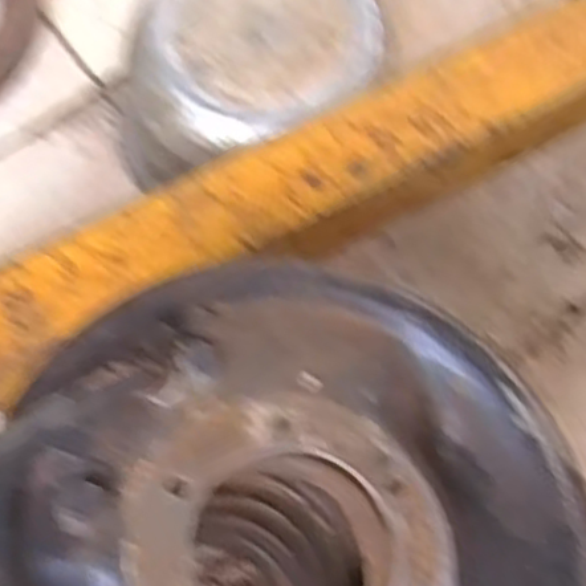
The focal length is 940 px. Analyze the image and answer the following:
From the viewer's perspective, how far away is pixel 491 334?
30.92 inches

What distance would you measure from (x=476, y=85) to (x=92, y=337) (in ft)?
1.20

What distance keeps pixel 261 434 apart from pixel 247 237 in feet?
0.71

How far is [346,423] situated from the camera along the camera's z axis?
434 mm

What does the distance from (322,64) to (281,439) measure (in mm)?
375

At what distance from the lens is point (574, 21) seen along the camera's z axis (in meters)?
0.69

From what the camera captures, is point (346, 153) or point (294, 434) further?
point (346, 153)

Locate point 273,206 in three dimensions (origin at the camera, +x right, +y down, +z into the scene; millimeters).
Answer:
(-14, -56, 622)

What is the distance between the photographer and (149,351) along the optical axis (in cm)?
42.4

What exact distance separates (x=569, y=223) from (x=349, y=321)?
0.43 meters

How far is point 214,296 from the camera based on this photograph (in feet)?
1.46

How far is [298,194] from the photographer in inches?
24.68

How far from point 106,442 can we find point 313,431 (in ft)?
0.31

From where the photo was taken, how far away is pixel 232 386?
1.411ft

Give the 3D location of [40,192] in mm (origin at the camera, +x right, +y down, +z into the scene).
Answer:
(-215, -85, 785)

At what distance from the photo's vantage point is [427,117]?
0.66m

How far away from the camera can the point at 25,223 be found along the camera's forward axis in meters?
0.78

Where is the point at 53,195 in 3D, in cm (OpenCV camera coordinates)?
(-20.5, -8.3, 78.8)

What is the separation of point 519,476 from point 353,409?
0.08 meters
